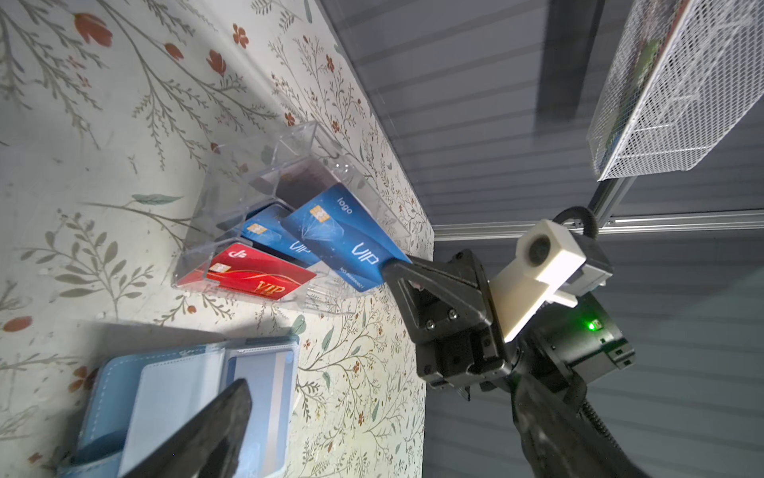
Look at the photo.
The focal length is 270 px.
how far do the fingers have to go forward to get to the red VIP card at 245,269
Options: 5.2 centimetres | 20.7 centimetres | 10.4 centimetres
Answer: 10.4 centimetres
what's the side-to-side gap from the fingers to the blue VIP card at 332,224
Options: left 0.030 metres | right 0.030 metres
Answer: left 0.030 metres
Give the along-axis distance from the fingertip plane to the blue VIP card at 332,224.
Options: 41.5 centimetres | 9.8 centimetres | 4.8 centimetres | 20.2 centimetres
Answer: 9.8 centimetres
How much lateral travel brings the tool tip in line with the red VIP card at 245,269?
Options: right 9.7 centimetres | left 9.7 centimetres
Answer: left 9.7 centimetres
